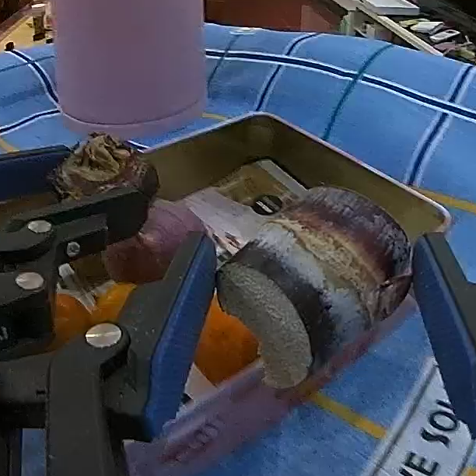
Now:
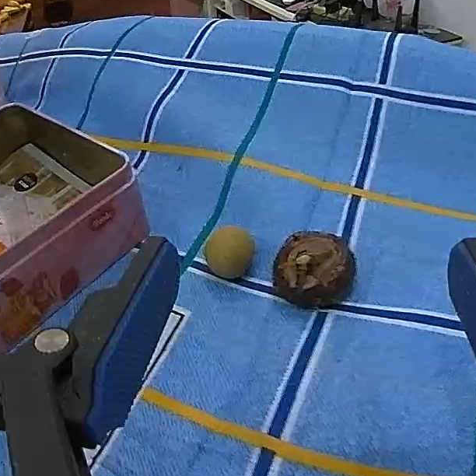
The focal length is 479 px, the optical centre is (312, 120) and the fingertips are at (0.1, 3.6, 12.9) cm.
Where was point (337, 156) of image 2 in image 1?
out of view
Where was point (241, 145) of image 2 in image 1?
out of view
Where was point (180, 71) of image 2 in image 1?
[444, 115]
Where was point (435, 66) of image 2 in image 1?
out of view
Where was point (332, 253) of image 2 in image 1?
out of view
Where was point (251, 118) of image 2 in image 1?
out of view
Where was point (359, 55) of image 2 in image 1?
out of view
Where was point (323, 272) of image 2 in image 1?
out of view
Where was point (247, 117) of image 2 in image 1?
out of view
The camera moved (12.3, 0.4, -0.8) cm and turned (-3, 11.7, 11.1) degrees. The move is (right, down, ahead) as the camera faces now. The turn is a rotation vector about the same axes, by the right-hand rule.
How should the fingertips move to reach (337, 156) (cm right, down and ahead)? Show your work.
Same point in image 1: out of view, so can't triangulate
Depth by eye ≈ 30.2 cm
Right of the camera = (x - centre x) · depth / focal length = (337 - 312) · 30.2 / 479 = 1.6 cm
Down from the camera = (y - centre y) · depth / focal length = (156 - 120) · 30.2 / 479 = 2.3 cm
Offset = (right, down, depth) - fingertips = (1.6, 2.3, 30.2) - (0.1, 3.6, 12.9) = (1.5, -1.3, 17.3) cm
Between the fingers? no
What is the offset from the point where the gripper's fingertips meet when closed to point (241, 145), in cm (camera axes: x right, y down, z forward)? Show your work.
Same point in image 1: out of view, so can't triangulate
Depth by eye ≈ 30.8 cm
Right of the camera = (x - centre x) · depth / focal length = (241 - 312) · 30.8 / 479 = -4.6 cm
Down from the camera = (y - centre y) · depth / focal length = (145 - 120) · 30.8 / 479 = 1.6 cm
Offset = (right, down, depth) - fingertips = (-4.6, 1.6, 30.8) - (0.1, 3.6, 12.9) = (-4.7, -2.0, 17.9) cm
Between the fingers? no
